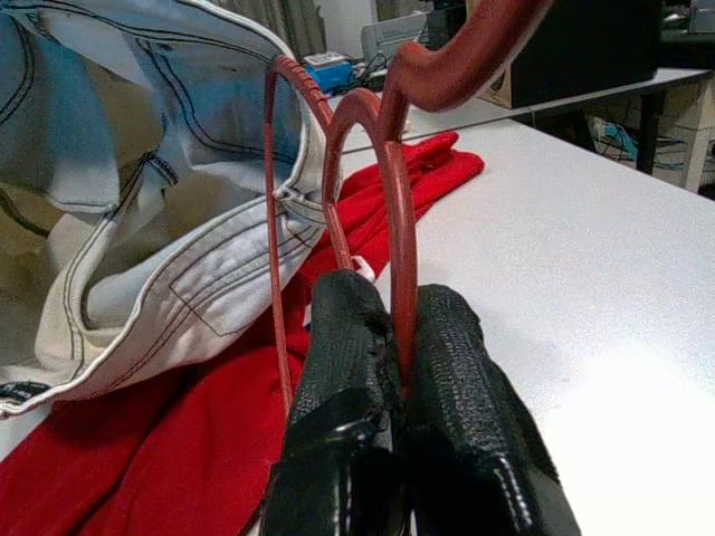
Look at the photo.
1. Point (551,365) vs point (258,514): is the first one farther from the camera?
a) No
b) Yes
b)
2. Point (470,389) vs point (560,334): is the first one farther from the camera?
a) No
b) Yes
a)
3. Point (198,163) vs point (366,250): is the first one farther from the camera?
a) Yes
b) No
b)
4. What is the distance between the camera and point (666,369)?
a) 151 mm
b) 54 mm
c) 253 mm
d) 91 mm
c)
